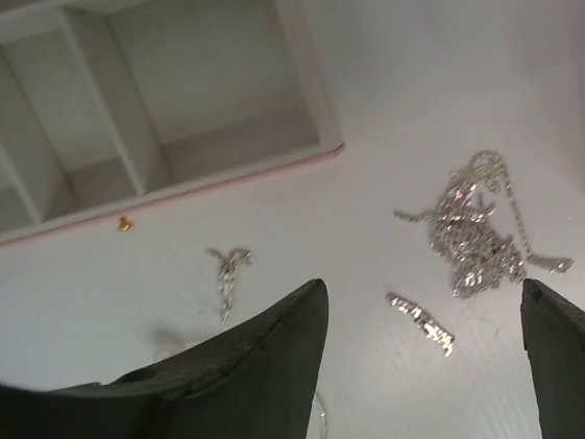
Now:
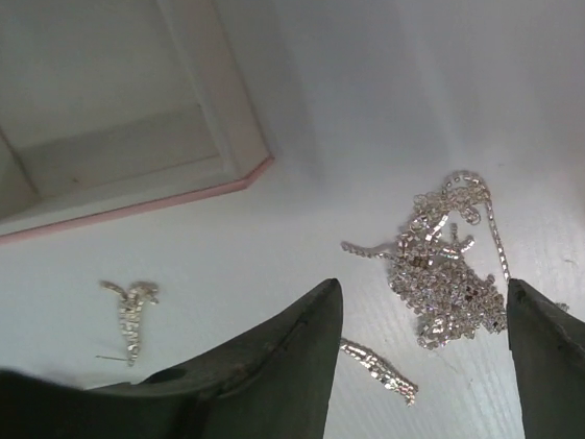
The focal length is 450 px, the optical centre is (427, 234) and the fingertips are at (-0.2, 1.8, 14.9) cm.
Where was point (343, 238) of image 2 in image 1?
[395, 207]
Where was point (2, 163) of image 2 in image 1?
[151, 154]
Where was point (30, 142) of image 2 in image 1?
[173, 139]
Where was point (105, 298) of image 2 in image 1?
[210, 263]
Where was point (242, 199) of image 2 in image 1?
[320, 175]
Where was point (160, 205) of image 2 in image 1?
[259, 177]
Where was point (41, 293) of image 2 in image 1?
[161, 259]
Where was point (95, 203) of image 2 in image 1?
[212, 177]
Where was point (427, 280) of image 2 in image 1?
[460, 238]
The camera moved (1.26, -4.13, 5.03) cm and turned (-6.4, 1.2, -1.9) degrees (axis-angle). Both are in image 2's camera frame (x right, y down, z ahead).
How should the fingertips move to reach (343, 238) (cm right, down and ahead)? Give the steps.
In image 1: (395, 207)
Lens distortion: small
With the camera's turn undone = (395, 207) rotated by (6.4, -1.2, 1.9) degrees = (387, 155)
Parallax in y = 155 - 238 = -83 px
Pixels from centre = 155 - 234 = -79 px
Depth = (focal length · move down - pixels from centre · move ahead) / parallax = (450 · (-4.13) - (-79) · 5.03) / (-83) = (-1858.5 - (-397.37)) / (-83) = -1461.13 / (-83) = 17.6 cm
Right of the camera = (x - centre x) · depth / focal length = (343 - 427) · 17.6 / 450 = -3.3 cm
Down from the camera = (y - centre y) · depth / focal length = (238 - 234) · 17.6 / 450 = 0.2 cm
From the fingertips = (right, down, depth) - fingertips = (-3.3, 0.2, 17.6) - (-0.2, 1.8, 14.9) = (-3.1, -1.6, 2.7) cm
Is that point where the fingertips would close? no
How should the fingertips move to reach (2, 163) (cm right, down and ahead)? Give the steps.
In image 1: (151, 154)
Lens distortion: small
With the camera's turn undone = (151, 154) rotated by (6.4, -1.2, 1.9) degrees = (134, 90)
Parallax in x = 134 - 2 = 132 px
Pixels from centre = 134 - 427 = -293 px
Depth = (focal length · move right - pixels from centre · move ahead) / parallax = (450 · 1.26 - (-293) · 5.03) / 132 = (567 - (-1473.79)) / 132 = 2040.79 / 132 = 15.5 cm
Right of the camera ≈ -14.8 cm
Down from the camera ≈ -2.5 cm
From the fingertips = (right, down, depth) - fingertips = (-14.8, -2.5, 15.5) - (-0.2, 1.8, 14.9) = (-14.6, -4.3, 0.6) cm
Is that point where the fingertips would close? no
